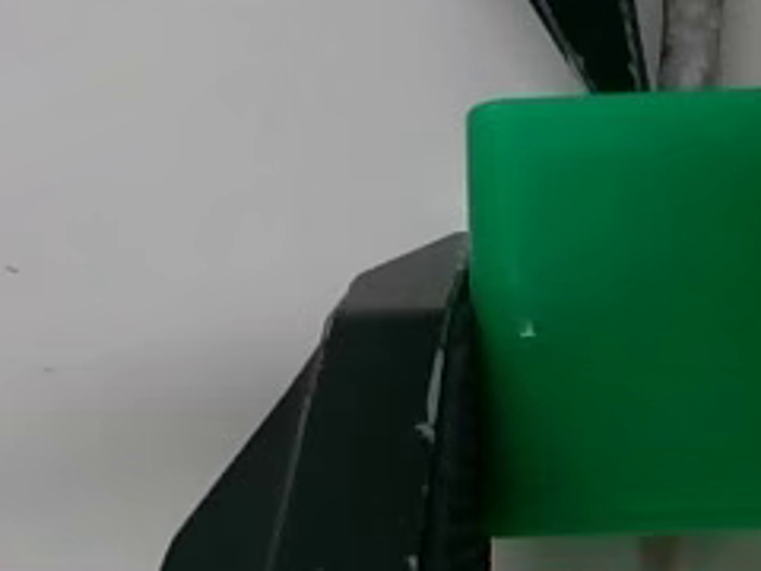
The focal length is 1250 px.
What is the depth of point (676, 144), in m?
0.082
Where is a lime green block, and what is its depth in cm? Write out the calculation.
Location: (683, 252)
Endpoints: (677, 92), (697, 526)
Size in pixels = √((697 − 677)² + (526 − 92)²) = 434 px
Real size ≈ 2.8 cm
Depth = focal length × real size ÷ size in pixels = 1250 × 2.8 ÷ 434 = 8.1 cm
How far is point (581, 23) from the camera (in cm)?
9.2
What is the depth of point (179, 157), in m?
0.115
